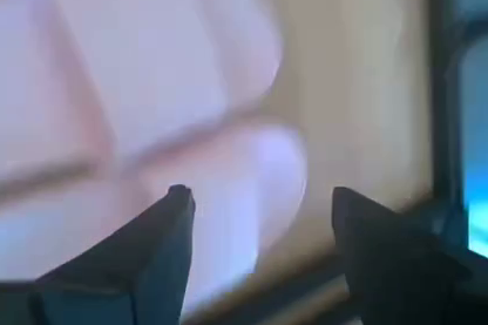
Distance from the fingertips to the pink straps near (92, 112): 15.8 cm.
